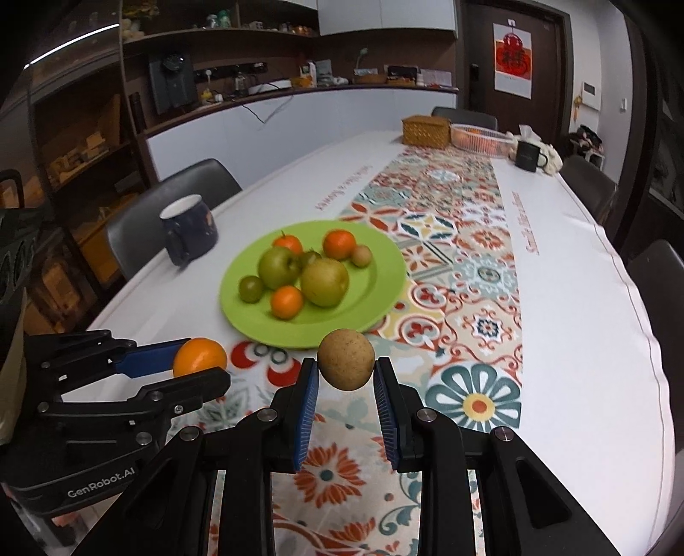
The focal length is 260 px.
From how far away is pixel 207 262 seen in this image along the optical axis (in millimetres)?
369

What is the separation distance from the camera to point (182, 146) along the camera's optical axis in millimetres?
773

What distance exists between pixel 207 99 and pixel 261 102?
349mm

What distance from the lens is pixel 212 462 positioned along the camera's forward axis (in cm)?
6.1

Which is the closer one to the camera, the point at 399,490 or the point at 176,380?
the point at 176,380

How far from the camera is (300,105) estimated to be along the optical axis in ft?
4.21

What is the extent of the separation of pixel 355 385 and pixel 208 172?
0.65m

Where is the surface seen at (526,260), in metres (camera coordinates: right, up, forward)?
(0.267, 0.051, 0.322)

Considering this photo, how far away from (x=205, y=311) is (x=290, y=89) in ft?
4.94

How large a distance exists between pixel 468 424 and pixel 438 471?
0.16 m

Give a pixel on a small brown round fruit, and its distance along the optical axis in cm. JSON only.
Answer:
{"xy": [346, 359], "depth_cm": 10.9}

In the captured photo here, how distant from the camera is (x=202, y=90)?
1.02 m

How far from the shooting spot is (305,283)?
25.7 cm

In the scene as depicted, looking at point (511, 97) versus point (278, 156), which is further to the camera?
point (511, 97)

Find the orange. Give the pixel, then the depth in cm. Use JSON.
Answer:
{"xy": [199, 357], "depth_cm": 12.6}

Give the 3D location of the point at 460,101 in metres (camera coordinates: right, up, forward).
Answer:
(0.857, 1.443, 1.444)

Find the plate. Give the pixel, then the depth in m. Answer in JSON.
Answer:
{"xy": [385, 278], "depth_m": 0.288}

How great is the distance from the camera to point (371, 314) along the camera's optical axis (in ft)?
0.81

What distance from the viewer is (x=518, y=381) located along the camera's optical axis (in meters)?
0.20

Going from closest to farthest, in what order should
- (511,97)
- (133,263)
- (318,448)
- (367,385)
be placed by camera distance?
(318,448) → (367,385) → (133,263) → (511,97)
